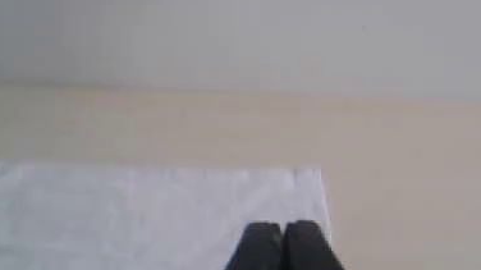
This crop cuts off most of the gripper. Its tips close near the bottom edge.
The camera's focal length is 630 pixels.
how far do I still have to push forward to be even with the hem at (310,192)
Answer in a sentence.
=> The approach depth from the fingertips to the hem at (310,192) is about 37.8 cm.
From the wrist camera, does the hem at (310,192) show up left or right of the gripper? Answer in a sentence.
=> To bring the tool in line with the hem at (310,192), nudge it right.
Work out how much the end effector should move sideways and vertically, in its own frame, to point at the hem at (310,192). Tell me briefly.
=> Go 3.0 cm right and 19.7 cm down.
